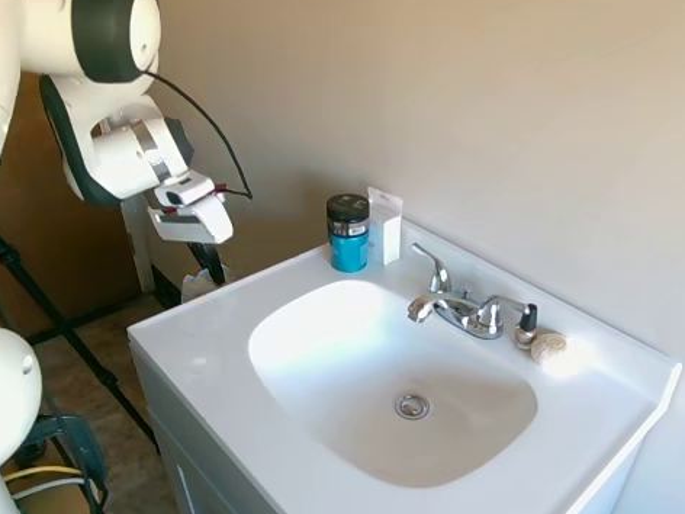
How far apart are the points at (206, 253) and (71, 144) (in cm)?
32.9
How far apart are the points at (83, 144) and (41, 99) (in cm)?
8.2
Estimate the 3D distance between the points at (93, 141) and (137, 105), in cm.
9.8
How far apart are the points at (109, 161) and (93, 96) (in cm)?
16.7
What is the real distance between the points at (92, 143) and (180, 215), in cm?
20.0
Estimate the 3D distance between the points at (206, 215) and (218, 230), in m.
0.030
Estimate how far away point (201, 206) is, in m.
0.920
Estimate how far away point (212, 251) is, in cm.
102.4
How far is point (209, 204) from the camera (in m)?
0.930
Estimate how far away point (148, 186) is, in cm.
85.3
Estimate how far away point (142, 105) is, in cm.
87.1
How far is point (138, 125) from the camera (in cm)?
82.6
